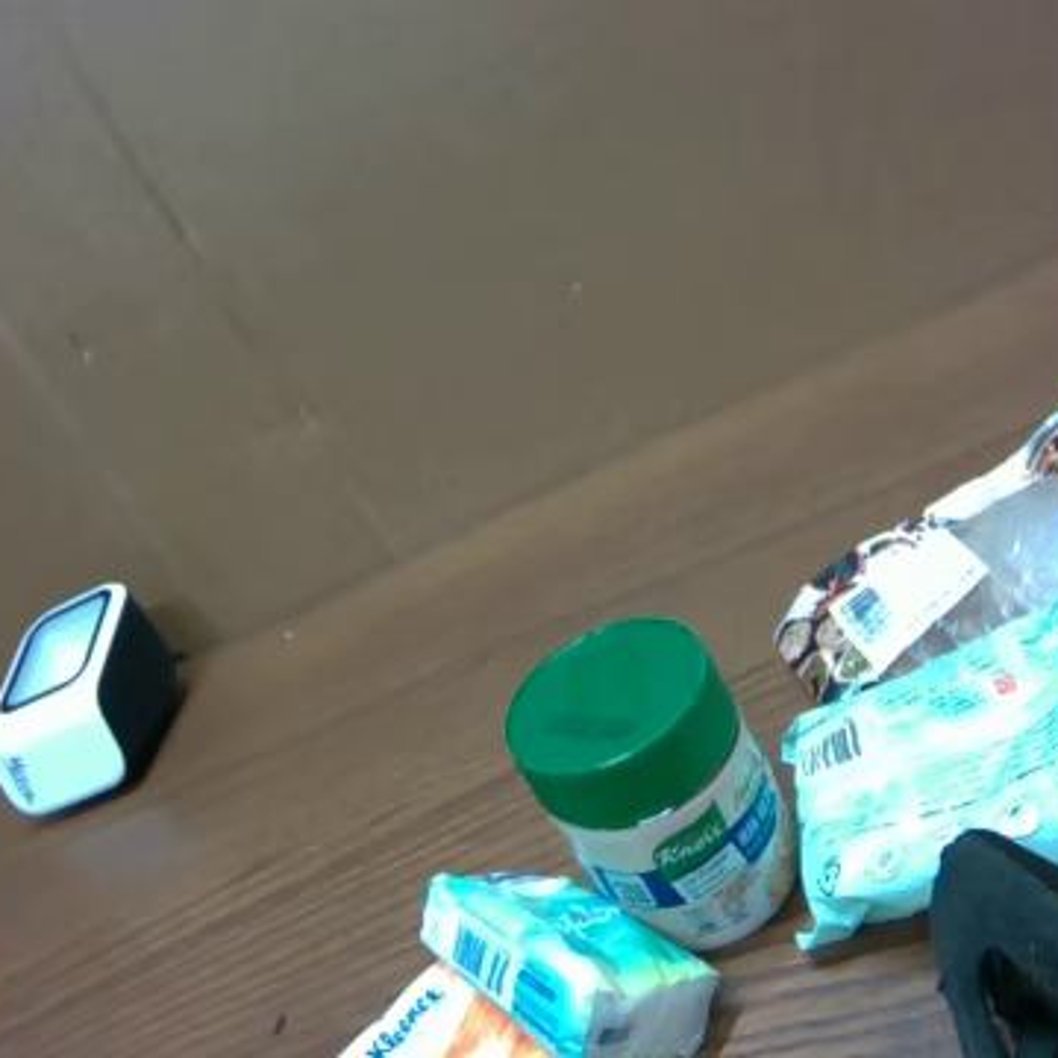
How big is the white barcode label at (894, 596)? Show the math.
True size: about 5.0 cm
Edges: (849, 640), (956, 539)
Apparent size = sqrt((956 - 849)^2 + (640 - 539)^2) = 147 px
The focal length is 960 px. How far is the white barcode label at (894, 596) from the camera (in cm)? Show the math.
Depth = focal length * true size / apparent size = 960 * 5.0 / 147 = 32.7 cm
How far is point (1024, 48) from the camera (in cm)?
51.4
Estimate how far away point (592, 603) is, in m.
0.49
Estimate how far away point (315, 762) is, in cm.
49.7
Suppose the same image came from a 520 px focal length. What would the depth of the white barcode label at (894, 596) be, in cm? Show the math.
Depth = focal length * true size / apparent size = 520 * 5.0 / 147 = 17.7 cm
